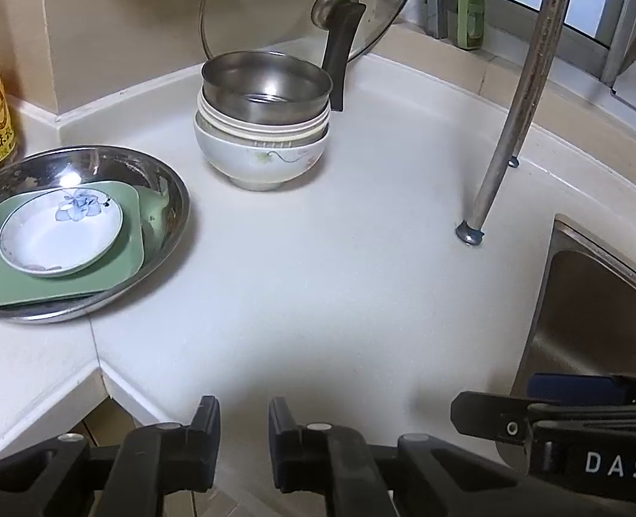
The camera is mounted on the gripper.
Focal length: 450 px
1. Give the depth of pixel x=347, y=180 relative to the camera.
46.7 centimetres.
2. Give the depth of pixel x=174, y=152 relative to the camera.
45.3 centimetres.
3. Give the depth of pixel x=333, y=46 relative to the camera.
51.1 centimetres.
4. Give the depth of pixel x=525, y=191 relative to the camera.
54.5 centimetres.
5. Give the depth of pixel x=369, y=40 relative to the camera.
64.7 centimetres.
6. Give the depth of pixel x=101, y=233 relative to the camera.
32.3 centimetres.
